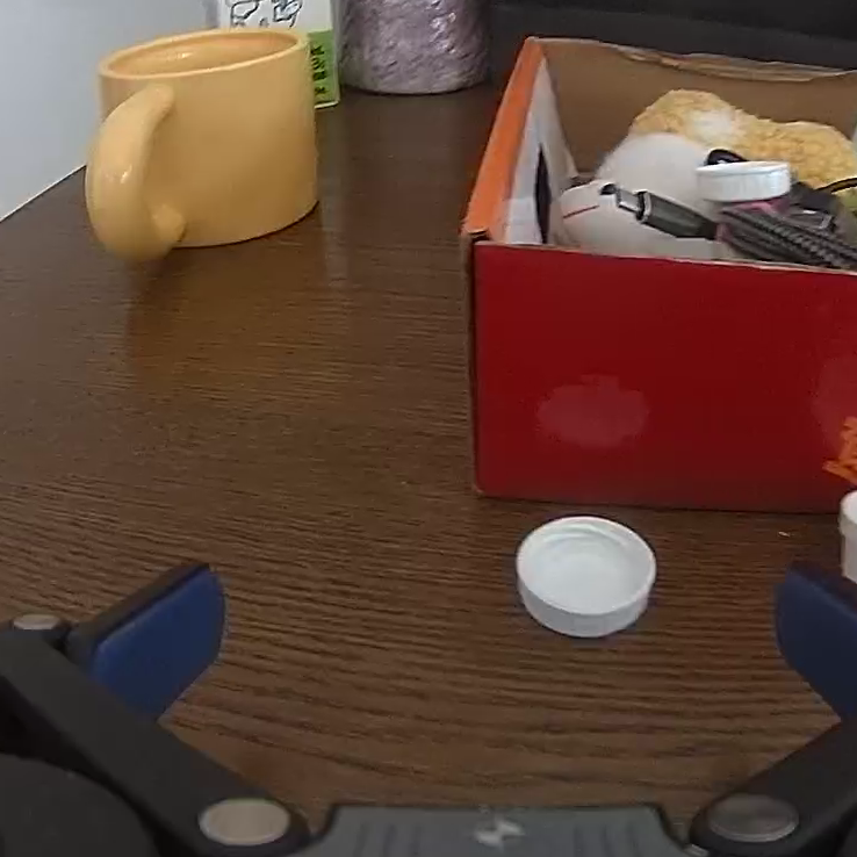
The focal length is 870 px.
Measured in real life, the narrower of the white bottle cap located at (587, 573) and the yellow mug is the white bottle cap.
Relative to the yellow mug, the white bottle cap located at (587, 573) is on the right in the image.
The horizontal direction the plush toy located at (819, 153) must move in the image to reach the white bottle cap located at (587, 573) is left.
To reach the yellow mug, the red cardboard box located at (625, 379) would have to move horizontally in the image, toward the left.
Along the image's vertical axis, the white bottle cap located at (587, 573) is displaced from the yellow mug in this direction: down.
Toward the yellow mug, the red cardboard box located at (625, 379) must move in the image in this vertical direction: up.
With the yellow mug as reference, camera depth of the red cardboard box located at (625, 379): closer.
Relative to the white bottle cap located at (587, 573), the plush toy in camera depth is farther.
